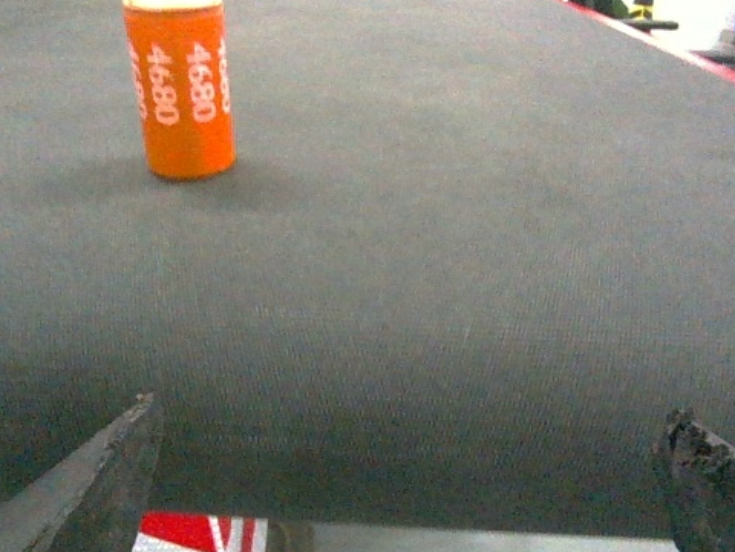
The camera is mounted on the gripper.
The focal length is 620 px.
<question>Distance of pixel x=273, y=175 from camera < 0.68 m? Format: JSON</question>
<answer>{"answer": true}</answer>
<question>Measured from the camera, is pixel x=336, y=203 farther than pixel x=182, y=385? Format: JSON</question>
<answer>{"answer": true}</answer>
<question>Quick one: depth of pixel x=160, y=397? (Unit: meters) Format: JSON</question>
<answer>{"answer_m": 0.192}</answer>
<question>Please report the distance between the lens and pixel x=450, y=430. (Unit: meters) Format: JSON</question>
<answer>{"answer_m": 0.202}</answer>
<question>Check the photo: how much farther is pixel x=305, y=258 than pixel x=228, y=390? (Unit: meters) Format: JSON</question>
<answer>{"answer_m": 0.046}</answer>
